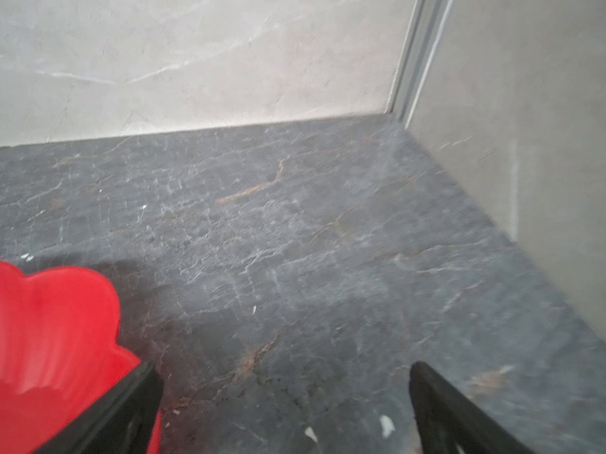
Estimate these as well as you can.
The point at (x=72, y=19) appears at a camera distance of 300 mm.
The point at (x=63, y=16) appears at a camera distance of 296 mm.
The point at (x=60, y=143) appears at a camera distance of 357 mm.
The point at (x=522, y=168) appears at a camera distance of 306 mm.
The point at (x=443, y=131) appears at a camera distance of 397 mm.
